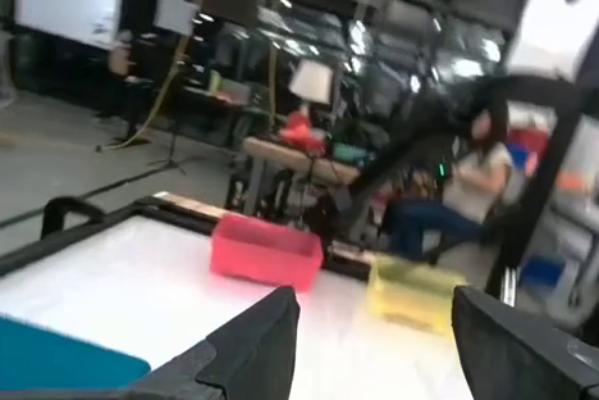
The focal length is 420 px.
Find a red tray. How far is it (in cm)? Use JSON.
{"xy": [265, 251], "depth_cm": 71.1}
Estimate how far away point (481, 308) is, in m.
0.09
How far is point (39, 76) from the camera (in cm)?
388.4
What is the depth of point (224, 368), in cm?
6.5
